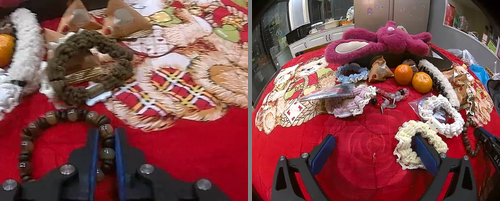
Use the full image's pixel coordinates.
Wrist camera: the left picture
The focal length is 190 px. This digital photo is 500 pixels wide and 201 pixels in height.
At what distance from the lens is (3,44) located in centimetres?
17.0

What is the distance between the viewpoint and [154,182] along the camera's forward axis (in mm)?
74

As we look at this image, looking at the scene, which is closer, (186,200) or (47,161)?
(186,200)

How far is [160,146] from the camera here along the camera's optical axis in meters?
0.124

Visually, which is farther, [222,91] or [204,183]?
[222,91]

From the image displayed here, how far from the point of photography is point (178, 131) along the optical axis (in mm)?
130

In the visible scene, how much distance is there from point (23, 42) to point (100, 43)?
3.13 inches

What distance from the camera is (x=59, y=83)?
0.407ft

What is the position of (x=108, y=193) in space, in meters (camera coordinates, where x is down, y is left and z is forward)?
(0.059, 0.009, 0.108)

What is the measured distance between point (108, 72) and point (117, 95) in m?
0.025

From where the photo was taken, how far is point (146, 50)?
0.600 feet

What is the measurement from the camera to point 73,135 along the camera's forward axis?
0.434 feet

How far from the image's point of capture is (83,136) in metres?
0.132

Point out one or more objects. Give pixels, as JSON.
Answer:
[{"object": "brown bead bracelet", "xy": [56, 118]}]

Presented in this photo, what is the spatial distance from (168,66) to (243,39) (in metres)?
0.118

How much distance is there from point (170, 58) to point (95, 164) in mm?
125

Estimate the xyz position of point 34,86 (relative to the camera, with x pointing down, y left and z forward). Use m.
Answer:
(-0.012, 0.079, 0.153)

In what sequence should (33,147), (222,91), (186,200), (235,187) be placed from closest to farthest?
(186,200) → (235,187) → (33,147) → (222,91)
